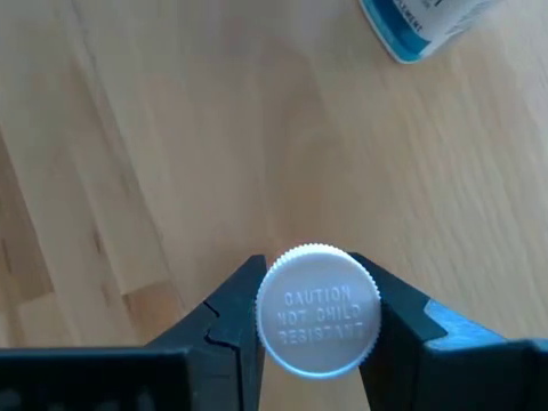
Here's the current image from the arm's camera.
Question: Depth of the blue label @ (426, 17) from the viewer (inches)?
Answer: 5.0 in

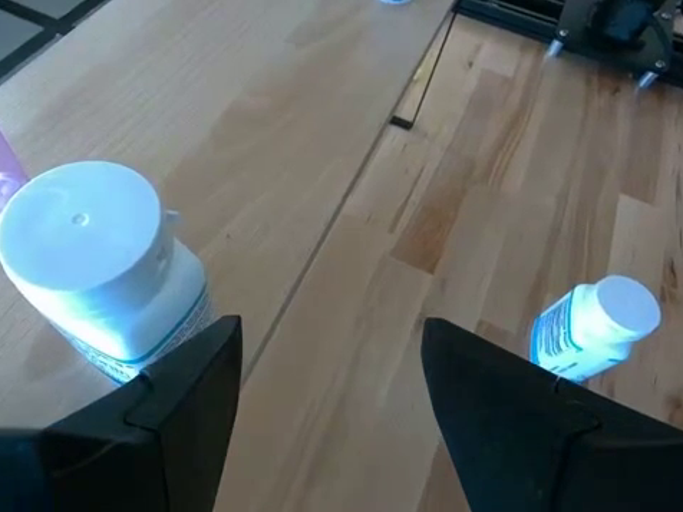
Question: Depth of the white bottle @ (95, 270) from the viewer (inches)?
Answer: 4.0 in

